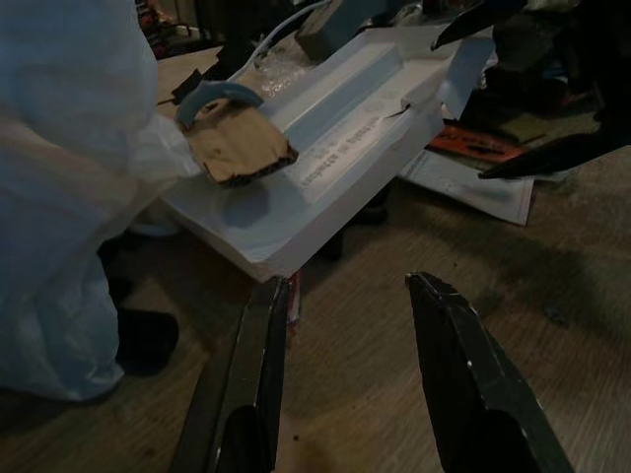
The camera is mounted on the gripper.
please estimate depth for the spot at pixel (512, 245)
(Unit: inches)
9.3 in
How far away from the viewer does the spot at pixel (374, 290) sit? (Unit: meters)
0.209 m
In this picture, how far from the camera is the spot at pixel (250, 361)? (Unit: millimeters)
72 mm
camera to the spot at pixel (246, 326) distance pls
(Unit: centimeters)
7.8 cm
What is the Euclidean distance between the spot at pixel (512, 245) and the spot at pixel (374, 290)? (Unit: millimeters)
91 mm
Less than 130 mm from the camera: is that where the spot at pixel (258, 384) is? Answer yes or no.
yes
